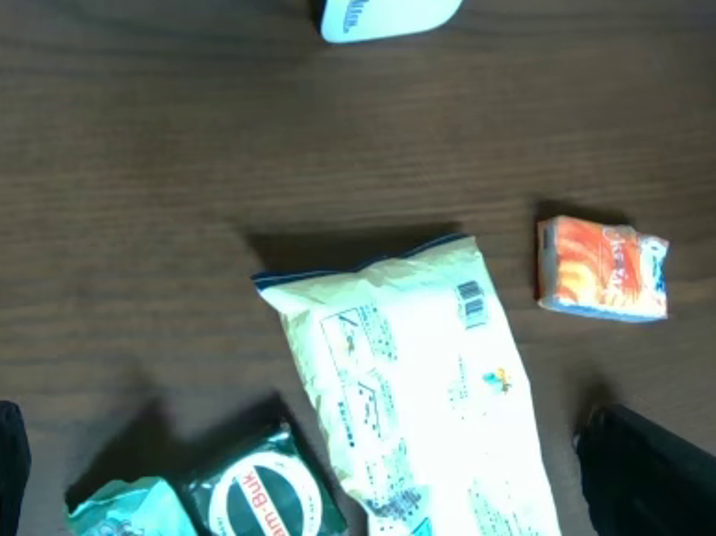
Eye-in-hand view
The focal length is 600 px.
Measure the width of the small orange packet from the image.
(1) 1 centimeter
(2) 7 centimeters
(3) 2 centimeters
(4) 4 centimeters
2
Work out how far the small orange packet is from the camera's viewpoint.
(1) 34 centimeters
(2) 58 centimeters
1
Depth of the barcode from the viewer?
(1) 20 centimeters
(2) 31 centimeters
2
